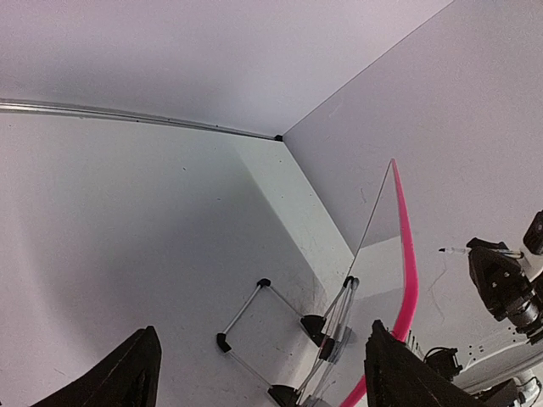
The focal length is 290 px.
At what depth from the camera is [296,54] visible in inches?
22.43

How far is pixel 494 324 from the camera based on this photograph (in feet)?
2.005

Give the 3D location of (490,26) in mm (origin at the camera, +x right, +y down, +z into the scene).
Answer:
(640, -485, 538)

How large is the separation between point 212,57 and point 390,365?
19.96 inches

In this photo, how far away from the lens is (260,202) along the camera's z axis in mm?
591

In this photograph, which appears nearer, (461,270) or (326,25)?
(326,25)

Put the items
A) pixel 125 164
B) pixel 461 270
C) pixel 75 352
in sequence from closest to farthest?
pixel 75 352 → pixel 125 164 → pixel 461 270

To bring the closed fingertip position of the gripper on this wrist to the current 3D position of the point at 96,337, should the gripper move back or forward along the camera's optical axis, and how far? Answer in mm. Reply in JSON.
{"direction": "forward", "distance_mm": 131}

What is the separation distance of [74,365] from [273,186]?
1.806 feet

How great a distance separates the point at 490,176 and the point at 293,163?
57.6 cm

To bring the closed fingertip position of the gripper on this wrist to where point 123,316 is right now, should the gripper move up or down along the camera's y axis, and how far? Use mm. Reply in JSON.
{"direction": "down", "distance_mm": 72}

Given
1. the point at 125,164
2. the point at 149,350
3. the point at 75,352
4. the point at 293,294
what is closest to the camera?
the point at 149,350

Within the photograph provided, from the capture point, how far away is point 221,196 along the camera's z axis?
50.6 centimetres

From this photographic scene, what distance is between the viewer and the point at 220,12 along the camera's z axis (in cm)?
37.7

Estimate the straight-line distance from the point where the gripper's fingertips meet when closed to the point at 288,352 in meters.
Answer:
0.361

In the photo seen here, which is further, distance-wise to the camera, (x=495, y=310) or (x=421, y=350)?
(x=421, y=350)

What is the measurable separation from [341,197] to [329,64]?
0.385 metres

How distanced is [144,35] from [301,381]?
1.857 feet

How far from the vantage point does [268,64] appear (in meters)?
0.557

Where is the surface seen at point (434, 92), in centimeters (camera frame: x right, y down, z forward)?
(47.0, -29.0, 66.6)

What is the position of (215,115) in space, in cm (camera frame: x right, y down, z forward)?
(-11.2, -18.7, 63.3)

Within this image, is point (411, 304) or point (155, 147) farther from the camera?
point (155, 147)

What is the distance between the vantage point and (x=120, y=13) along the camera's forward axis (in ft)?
0.956

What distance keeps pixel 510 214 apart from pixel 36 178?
98.6 cm

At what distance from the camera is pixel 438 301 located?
70.9 centimetres

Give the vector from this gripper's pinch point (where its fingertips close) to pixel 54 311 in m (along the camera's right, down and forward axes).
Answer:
(-0.197, 0.055, 0.113)

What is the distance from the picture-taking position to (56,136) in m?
0.308
